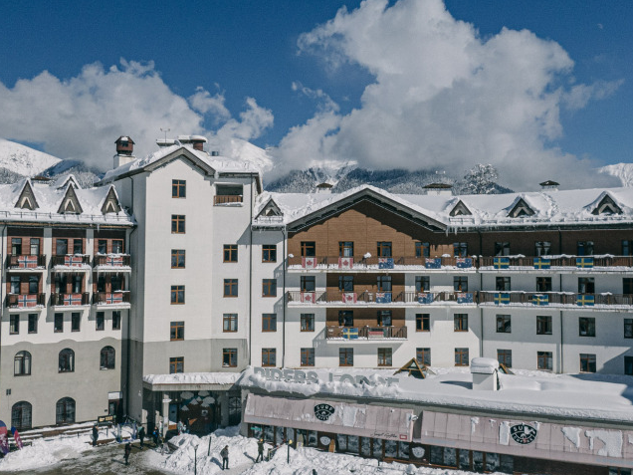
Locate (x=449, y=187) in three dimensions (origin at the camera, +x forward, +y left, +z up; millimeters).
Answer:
(54632, -11730, 4398)

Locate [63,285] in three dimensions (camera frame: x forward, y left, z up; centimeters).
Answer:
(4566, 1898, -358)

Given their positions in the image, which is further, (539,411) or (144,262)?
(144,262)

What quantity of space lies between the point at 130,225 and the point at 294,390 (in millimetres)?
18167

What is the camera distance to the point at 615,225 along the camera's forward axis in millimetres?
42477

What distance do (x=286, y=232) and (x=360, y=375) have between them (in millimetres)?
13186

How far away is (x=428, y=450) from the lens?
37.3m

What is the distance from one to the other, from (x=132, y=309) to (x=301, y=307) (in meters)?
13.1

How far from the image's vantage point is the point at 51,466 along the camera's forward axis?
38.6 meters

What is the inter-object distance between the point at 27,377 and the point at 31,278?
7165 mm

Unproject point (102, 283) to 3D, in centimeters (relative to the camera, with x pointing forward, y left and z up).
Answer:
(4689, 1649, -352)

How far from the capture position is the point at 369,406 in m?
38.7

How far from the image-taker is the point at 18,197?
145 feet

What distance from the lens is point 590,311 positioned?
42.9 metres

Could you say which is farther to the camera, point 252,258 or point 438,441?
point 252,258

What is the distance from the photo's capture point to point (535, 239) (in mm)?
44988

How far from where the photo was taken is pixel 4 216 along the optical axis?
141 feet

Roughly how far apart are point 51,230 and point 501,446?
34.2m

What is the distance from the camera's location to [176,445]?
4086 cm

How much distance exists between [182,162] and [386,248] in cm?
1702
